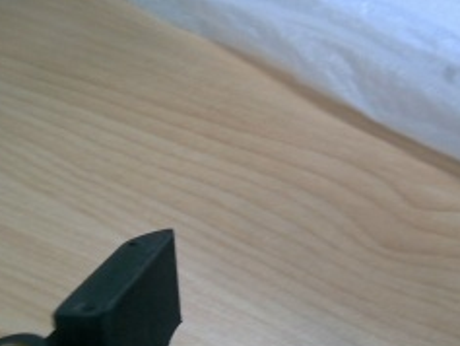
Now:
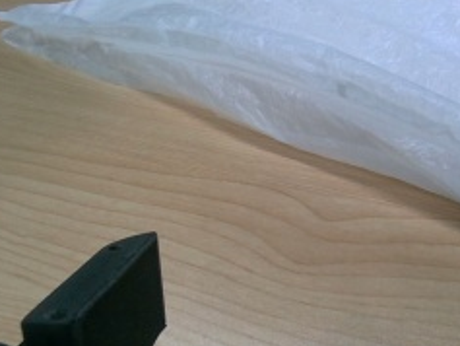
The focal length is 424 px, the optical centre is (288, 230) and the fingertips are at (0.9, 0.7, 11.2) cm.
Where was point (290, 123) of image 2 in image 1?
[385, 100]
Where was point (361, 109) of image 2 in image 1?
out of view
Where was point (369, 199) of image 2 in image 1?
out of view
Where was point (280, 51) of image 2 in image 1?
[385, 22]
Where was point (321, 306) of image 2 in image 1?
[410, 295]
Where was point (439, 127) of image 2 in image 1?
out of view
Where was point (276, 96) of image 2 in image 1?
[374, 69]
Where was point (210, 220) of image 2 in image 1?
[291, 187]
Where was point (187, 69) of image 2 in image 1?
[274, 26]
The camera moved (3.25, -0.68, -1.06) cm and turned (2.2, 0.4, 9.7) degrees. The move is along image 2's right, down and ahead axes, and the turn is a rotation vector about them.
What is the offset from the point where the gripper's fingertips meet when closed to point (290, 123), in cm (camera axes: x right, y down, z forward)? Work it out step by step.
Same point in image 1: (385, 100)
Lens distortion: small
Corrected for the turn = (385, 100) rotated by (-2.2, -0.4, -9.7) degrees = (359, 104)
Parallax in x = 359 - 290 = 69 px
Pixels from centre = 359 - 288 = 71 px
Depth = (focal length * move right - pixels from centre * move ahead) / parallax = (424 * 3.25 - 71 * (-1.06)) / 69 = (1378 - (-75.26)) / 69 = 1453.26 / 69 = 21.1 cm
Right of the camera = (x - centre x) * depth / focal length = (290 - 288) * 21.1 / 424 = 0.1 cm
Down from the camera = (y - centre y) * depth / focal length = (123 - 230) * 21.1 / 424 = -5.3 cm
Offset = (right, down, depth) - fingertips = (0.1, -5.3, 21.1) - (0.9, 0.7, 11.2) = (-0.8, -6.0, 9.9) cm
Would the fingertips close on that exact spot? no
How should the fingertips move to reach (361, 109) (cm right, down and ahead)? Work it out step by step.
Same point in image 1: out of view, so can't triangulate
Depth: about 19.3 cm
Right of the camera = (x - centre x) * depth / focal length = (361 - 288) * 19.3 / 424 = 3.3 cm
Down from the camera = (y - centre y) * depth / focal length = (109 - 230) * 19.3 / 424 = -5.5 cm
Offset = (right, down, depth) - fingertips = (3.3, -5.5, 19.3) - (0.9, 0.7, 11.2) = (2.4, -6.2, 8.1) cm
Would the fingertips close on that exact spot? no
